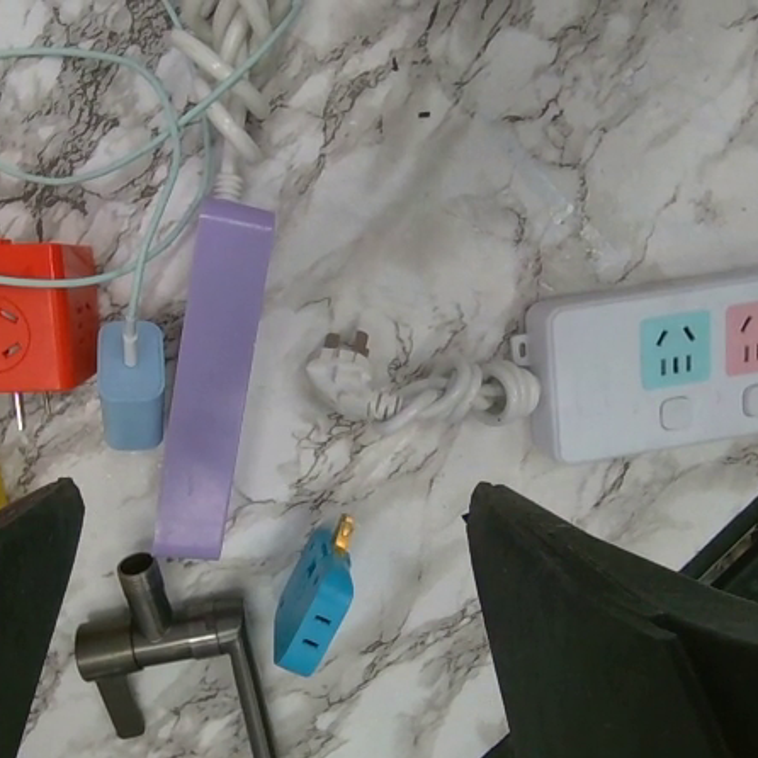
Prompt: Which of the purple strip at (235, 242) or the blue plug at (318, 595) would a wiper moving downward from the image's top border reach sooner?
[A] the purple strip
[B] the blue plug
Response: A

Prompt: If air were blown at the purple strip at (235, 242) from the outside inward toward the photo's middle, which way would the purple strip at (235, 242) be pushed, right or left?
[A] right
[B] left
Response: A

